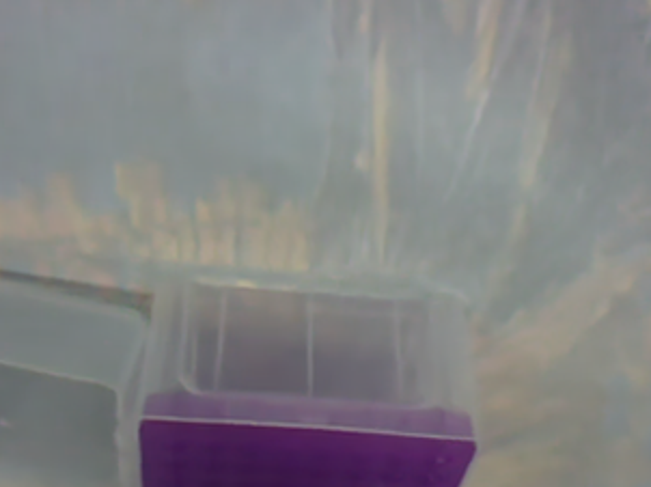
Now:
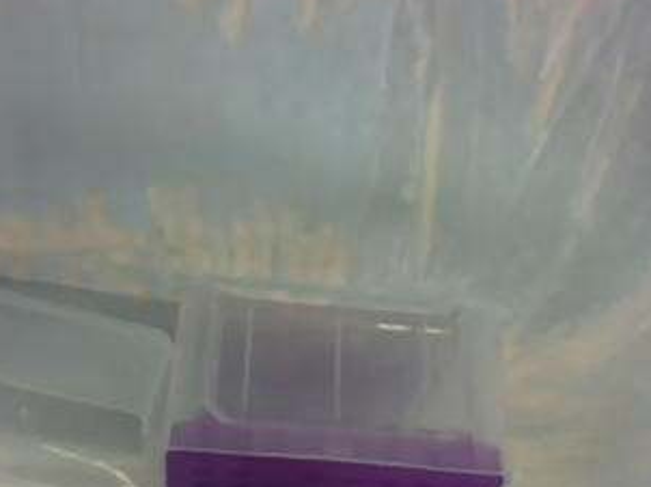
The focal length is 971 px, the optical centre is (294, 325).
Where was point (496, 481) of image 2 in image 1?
[469, 449]
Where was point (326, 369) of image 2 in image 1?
[291, 349]
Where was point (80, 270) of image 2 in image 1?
[51, 259]
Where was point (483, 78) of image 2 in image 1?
[423, 35]
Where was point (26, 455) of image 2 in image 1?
[1, 483]
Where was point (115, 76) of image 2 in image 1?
[79, 41]
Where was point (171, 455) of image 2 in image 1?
[145, 426]
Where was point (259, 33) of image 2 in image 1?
out of view
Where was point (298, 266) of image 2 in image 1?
[262, 249]
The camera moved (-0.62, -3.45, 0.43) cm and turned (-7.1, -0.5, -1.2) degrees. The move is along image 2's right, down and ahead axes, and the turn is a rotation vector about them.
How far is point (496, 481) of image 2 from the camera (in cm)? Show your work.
In image 1: (469, 449)
Lens distortion: small
Corrected for the turn = (469, 449) rotated by (7.1, 0.5, 1.2) degrees = (475, 332)
Shift in y = 332 − 481 = -149 px
Pixels from centre = 332 − 325 = 7 px
Depth = (focal length × move down − pixels from centre × move ahead) ÷ shift = (971 × (-3.45) − 7 × 0.43) ÷ (-149) = (-3349.95 − 3.01) ÷ (-149) = -3352.96 ÷ (-149) = 22.5 cm
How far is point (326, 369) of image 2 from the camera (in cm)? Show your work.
In image 1: (291, 349)
Lens distortion: small
Corrected for the turn = (291, 349) rotated by (7.1, 0.5, 1.2) degrees = (300, 228)
Shift in y = 228 − 369 = -141 px
Pixels from centre = 228 − 325 = -97 px
Depth = (focal length × move down − pixels from centre × move ahead) ÷ shift = (971 × (-3.45) − (-97) × 0.43) ÷ (-141) = (-3349.95 − (-41.71)) ÷ (-141) = -3308.24 ÷ (-141) = 23.5 cm
